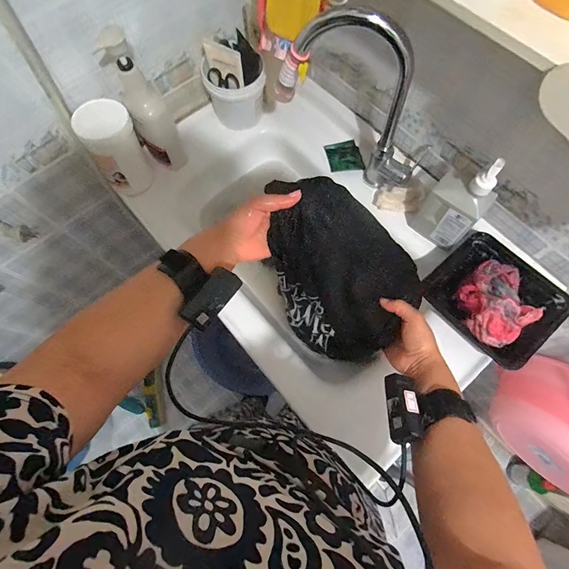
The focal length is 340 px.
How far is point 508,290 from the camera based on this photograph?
0.560m

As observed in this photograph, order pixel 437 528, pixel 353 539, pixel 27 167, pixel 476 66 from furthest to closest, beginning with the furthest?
pixel 27 167 > pixel 476 66 > pixel 437 528 > pixel 353 539

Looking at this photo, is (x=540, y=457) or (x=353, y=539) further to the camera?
(x=540, y=457)

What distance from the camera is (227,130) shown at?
2.461 feet

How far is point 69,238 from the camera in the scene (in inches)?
32.12

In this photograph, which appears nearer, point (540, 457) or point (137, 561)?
point (137, 561)

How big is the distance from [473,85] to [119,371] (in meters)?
0.625

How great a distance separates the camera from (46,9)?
47.9 centimetres

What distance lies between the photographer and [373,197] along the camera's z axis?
0.700m

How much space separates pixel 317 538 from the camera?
0.782 ft

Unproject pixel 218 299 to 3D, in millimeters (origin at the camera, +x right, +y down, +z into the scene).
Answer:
(-71, 17, 365)

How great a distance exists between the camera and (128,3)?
0.542 m

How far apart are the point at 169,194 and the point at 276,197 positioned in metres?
0.435

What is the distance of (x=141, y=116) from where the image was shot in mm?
599

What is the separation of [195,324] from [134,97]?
0.448m

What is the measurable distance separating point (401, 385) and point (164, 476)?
0.261 m

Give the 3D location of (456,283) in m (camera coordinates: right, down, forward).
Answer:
(0.321, -0.003, 0.630)

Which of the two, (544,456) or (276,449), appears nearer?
(276,449)

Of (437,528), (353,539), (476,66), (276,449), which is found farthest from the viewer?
(476,66)

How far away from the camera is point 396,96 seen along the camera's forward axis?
519mm

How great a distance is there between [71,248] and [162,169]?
33.8 centimetres

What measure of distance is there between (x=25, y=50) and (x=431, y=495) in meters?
0.758

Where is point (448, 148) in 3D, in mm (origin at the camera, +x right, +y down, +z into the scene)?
(293, -244, 606)
